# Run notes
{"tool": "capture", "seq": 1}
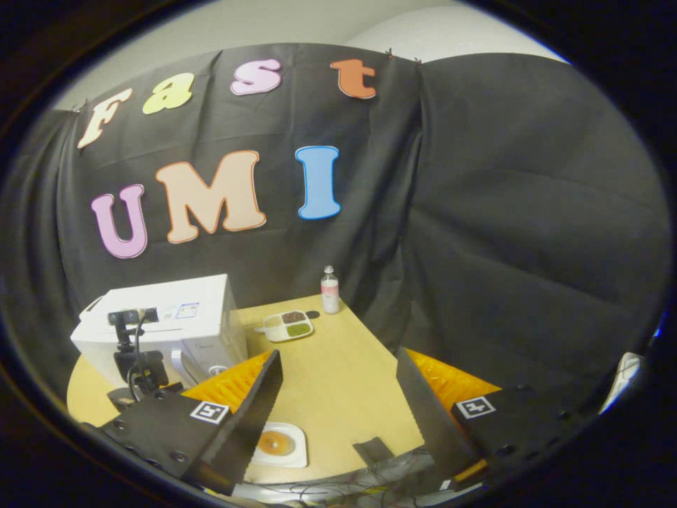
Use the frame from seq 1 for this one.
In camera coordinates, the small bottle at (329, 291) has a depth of 73 cm.
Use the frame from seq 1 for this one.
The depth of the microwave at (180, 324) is 33 cm.
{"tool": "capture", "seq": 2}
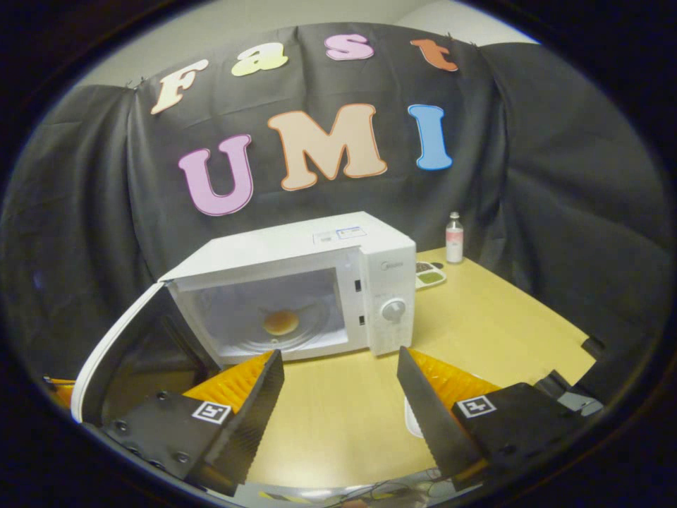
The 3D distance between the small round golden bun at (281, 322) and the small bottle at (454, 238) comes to 59 cm.
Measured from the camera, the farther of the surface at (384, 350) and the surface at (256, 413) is the surface at (384, 350).
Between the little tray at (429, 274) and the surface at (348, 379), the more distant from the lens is the little tray at (429, 274).
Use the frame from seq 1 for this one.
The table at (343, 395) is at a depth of 42 cm.
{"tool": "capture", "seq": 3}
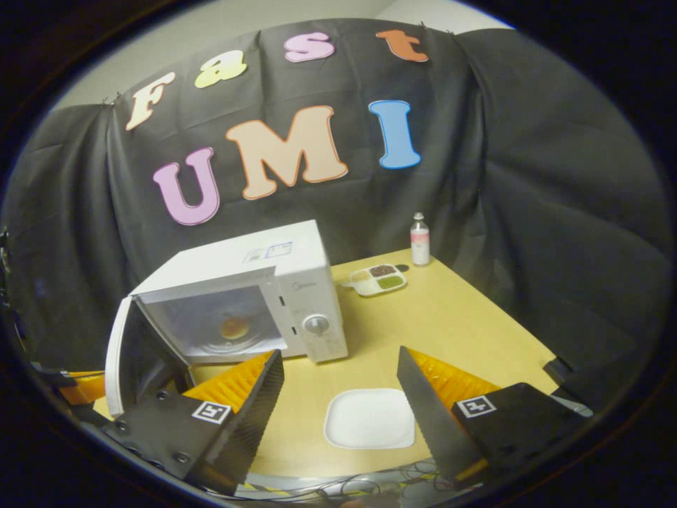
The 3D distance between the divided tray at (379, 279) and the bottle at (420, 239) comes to 19 cm.
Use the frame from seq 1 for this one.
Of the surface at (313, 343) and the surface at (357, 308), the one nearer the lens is the surface at (313, 343).
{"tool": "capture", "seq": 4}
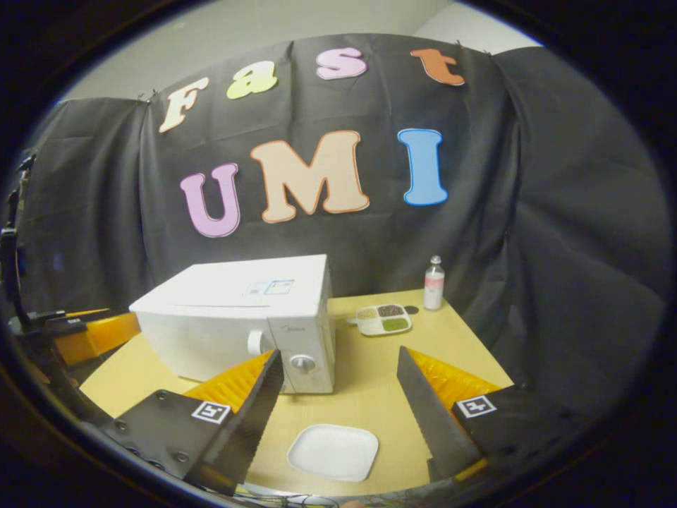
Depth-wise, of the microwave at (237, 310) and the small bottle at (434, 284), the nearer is the microwave.
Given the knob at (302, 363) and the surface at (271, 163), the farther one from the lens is the surface at (271, 163).
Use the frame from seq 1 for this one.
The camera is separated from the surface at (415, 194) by 85 cm.
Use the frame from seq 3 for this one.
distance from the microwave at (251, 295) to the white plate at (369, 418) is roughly 49 cm
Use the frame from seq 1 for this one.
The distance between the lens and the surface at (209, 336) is 31 cm.
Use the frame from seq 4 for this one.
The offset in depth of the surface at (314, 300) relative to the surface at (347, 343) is -22 cm.
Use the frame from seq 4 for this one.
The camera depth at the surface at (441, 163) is 65 cm.
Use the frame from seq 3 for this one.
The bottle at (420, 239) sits 67 cm from the camera.
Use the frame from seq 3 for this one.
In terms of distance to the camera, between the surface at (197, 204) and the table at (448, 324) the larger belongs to the surface at (197, 204).
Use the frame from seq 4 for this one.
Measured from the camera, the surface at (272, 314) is 31 cm away.
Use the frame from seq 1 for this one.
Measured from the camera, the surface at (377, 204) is 87 cm away.
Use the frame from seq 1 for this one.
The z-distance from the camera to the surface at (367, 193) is 82 cm.
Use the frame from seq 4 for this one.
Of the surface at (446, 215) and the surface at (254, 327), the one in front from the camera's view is the surface at (254, 327).
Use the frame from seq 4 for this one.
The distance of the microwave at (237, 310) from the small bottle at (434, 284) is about 54 cm.
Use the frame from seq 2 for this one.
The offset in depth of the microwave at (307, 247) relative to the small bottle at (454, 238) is -31 cm.
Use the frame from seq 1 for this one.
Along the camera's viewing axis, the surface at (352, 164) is 78 cm out.
